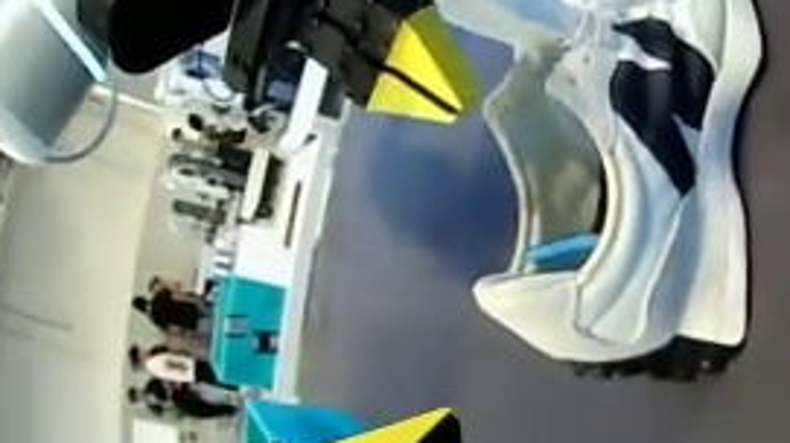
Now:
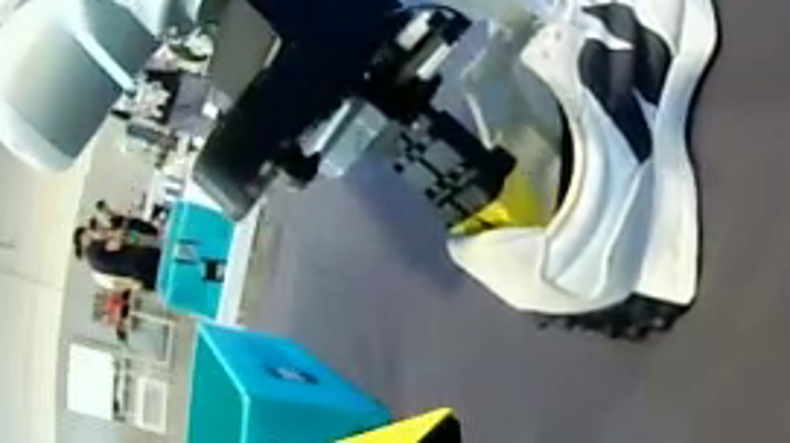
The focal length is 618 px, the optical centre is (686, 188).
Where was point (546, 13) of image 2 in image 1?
[573, 35]
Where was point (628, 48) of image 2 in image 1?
[665, 67]
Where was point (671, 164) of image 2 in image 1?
[717, 194]
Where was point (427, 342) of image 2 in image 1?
[477, 402]
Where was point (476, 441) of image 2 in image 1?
out of view
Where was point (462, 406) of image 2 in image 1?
out of view
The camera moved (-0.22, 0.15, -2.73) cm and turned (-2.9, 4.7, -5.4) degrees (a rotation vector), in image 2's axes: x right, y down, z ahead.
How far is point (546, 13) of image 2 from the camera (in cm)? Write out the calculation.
Same point in image 1: (573, 35)
Lens distortion: too large to triangulate
Depth by eye ~ 30.4 cm
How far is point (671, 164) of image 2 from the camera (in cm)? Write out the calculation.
Same point in image 1: (717, 194)
Lens distortion: small
With the camera's turn undone = (717, 194) rotated by (2.9, -4.7, 5.4) degrees = (667, 163)
Shift in x = 667 - 671 = -4 px, too small to triangulate
Depth by eye ~ 34.0 cm
